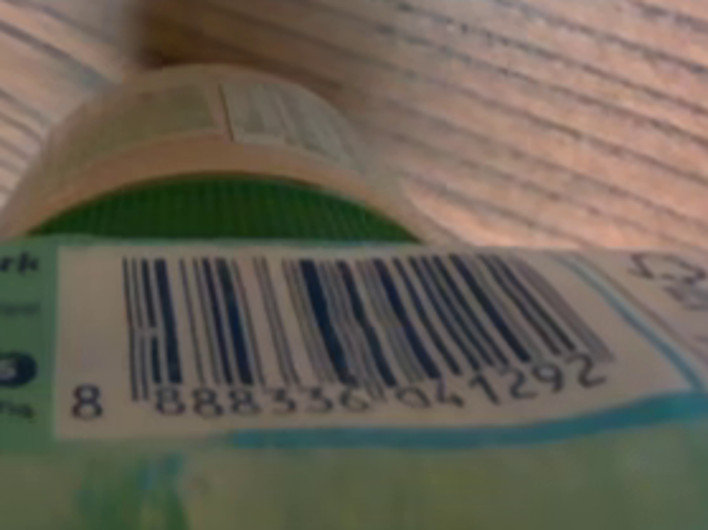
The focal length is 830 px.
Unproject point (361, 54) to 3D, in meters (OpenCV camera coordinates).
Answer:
(0.001, -0.046, 0.181)

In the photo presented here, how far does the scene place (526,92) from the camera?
18.9 centimetres

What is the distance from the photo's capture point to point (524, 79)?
18.8cm

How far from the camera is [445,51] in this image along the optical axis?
0.600 feet

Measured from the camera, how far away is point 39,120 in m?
0.179

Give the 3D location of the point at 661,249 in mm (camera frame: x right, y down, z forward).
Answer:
(70, -4, 207)

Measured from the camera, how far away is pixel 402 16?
0.587 feet

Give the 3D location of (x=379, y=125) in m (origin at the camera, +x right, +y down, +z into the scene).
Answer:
(0.005, -0.032, 0.188)

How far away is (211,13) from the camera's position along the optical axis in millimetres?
174

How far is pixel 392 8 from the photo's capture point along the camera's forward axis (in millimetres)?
178

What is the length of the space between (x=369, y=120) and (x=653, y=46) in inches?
2.44

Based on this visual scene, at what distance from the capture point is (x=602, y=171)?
19.8 centimetres

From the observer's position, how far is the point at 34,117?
179 millimetres
